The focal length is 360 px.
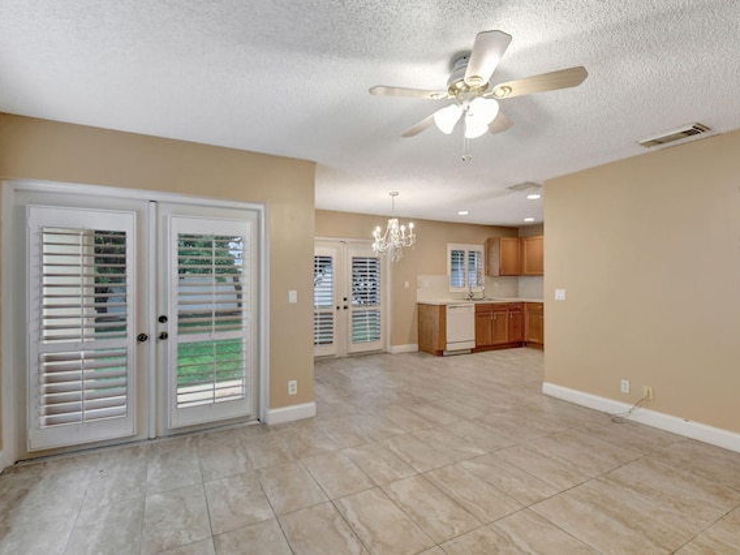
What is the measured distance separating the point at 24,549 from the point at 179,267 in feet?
6.37

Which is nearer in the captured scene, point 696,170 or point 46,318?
point 46,318

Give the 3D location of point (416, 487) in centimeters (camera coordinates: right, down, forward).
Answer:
(29, 136, 237)

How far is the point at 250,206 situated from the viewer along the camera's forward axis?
3.38 meters

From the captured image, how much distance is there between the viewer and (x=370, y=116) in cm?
264

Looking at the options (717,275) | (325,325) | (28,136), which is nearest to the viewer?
(28,136)

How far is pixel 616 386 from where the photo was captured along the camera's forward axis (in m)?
3.72

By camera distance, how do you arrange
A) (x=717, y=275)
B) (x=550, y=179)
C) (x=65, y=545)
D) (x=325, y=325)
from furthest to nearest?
1. (x=325, y=325)
2. (x=550, y=179)
3. (x=717, y=275)
4. (x=65, y=545)

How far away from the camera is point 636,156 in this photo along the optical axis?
3.55 m

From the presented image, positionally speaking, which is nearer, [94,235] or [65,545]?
[65,545]

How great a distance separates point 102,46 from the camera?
5.96 feet

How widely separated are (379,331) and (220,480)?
14.3 feet

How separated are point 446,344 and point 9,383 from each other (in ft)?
18.0

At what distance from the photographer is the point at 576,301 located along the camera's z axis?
4.09 meters

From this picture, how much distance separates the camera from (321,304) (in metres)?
6.00

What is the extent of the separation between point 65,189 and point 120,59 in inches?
53.3

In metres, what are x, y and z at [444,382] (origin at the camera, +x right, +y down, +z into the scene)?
(0.98, 1.38, 4.83)

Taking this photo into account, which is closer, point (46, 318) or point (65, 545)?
point (65, 545)

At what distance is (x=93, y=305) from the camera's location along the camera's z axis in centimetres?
275

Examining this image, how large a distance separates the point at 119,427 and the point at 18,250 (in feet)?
5.01

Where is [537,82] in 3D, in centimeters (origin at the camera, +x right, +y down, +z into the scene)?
(76, -89, 170)

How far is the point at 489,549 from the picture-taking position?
6.03ft

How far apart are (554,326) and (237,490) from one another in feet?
12.1
